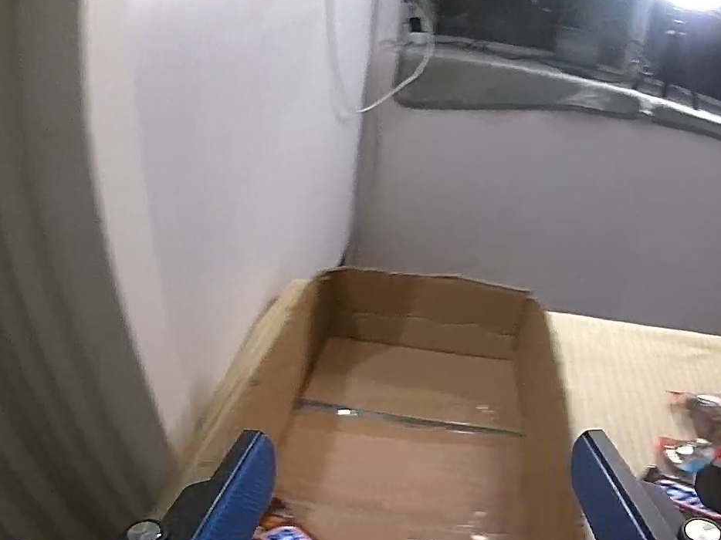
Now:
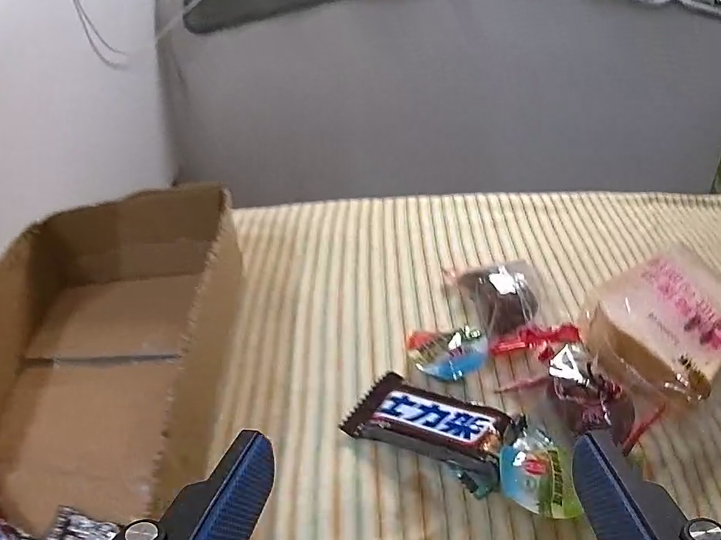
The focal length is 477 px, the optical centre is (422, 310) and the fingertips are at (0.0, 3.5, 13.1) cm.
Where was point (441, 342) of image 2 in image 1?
[685, 448]
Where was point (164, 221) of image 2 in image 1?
[458, 305]
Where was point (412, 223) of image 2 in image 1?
[638, 348]
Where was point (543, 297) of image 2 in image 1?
out of view
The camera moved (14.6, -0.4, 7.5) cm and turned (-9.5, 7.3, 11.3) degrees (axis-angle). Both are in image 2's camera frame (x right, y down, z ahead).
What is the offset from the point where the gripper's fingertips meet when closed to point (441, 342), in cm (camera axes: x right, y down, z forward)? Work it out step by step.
In image 1: (685, 448)
Lens distortion: too large to triangulate
Estimated depth ≈ 24.1 cm
Right of the camera = (x − centre x) × depth ÷ focal length = (441 − 422) × 24.1 ÷ 477 = 1.0 cm
Down from the camera = (y − centre y) × depth ÷ focal length = (342 − 310) × 24.1 ÷ 477 = 1.6 cm
From the fingertips = (right, down, depth) − fingertips = (1.0, 1.6, 24.1) − (0.0, 3.5, 13.1) = (1.0, -1.9, 11.0) cm
Between the fingers? no
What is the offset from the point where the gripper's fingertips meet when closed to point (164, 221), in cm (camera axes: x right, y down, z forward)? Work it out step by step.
In image 1: (458, 305)
Lens distortion: too large to triangulate
Estimated depth ≈ 27.0 cm
Right of the camera ≈ -16.6 cm
Down from the camera ≈ -5.7 cm
From the fingertips = (right, down, depth) − fingertips = (-16.6, -5.7, 27.0) − (0.0, 3.5, 13.1) = (-16.6, -9.2, 13.9) cm
Between the fingers? no
